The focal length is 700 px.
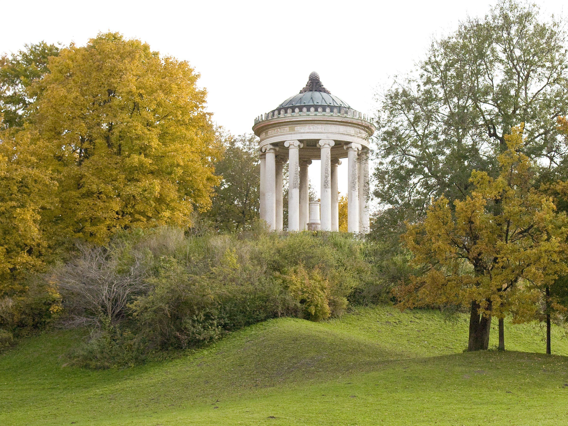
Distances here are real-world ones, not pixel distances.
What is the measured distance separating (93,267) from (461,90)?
15477 millimetres

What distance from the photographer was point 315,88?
4875cm

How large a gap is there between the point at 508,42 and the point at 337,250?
51.4 feet

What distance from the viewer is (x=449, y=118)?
83.9 feet

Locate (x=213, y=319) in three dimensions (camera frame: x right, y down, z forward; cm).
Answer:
(-278, 423, 2805)

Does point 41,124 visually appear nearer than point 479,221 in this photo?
No

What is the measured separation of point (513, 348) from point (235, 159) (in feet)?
94.4

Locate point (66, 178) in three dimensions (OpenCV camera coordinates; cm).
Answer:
(-982, -155, 3253)

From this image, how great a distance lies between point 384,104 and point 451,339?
38.1 ft

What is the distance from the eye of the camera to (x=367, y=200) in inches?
1154

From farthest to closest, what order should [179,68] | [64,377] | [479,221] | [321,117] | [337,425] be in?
[321,117]
[179,68]
[64,377]
[479,221]
[337,425]

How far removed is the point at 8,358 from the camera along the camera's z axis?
28.2 metres

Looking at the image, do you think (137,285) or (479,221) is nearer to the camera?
(479,221)

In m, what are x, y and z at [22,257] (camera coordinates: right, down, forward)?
(-10.79, 1.84, 29.82)

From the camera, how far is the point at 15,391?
78.5ft

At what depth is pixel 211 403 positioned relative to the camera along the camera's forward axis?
64.4 ft

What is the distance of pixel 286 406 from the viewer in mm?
17585

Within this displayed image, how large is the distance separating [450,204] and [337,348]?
21.8 ft

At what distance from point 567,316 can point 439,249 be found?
17.0ft

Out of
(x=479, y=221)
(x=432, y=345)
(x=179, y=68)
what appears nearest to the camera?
(x=479, y=221)

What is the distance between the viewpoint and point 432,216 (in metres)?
22.2

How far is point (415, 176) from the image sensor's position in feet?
86.5

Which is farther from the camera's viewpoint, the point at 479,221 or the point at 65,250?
the point at 65,250
